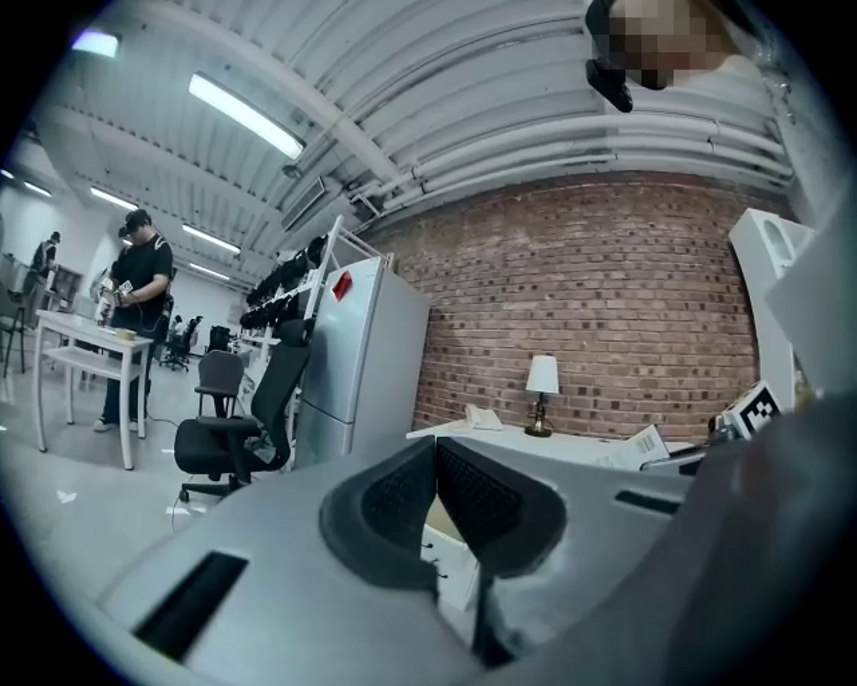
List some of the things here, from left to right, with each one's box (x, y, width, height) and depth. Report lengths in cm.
white refrigerator: [295, 257, 135, 211]; 90.6 cm
white table: [407, 419, 283, 47]; 62.5 cm
table lamp: [525, 355, 33, 82]; 85.6 cm

